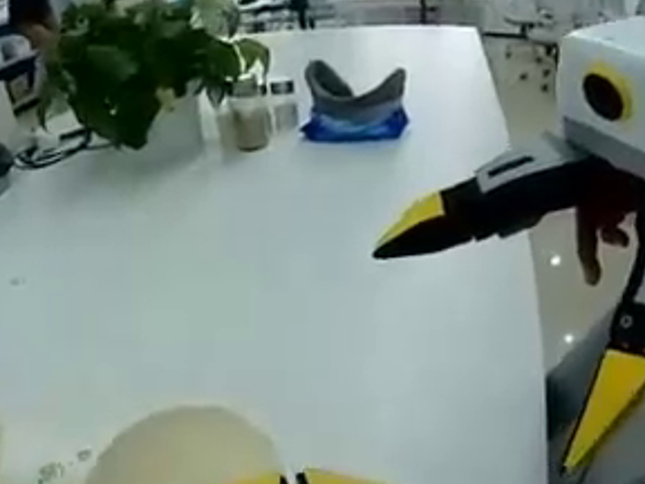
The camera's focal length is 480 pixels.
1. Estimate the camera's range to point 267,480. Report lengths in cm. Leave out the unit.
10.3
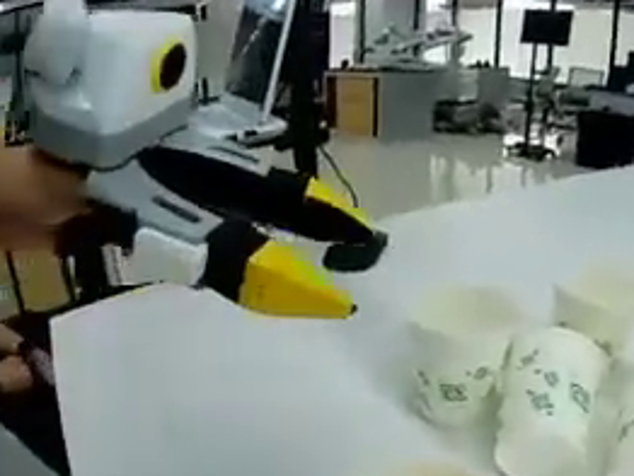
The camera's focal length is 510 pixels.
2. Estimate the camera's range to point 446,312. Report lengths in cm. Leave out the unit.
32.0
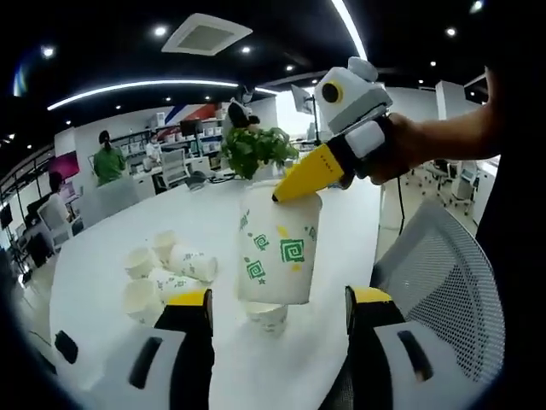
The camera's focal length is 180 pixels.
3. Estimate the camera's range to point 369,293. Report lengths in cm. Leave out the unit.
9.0
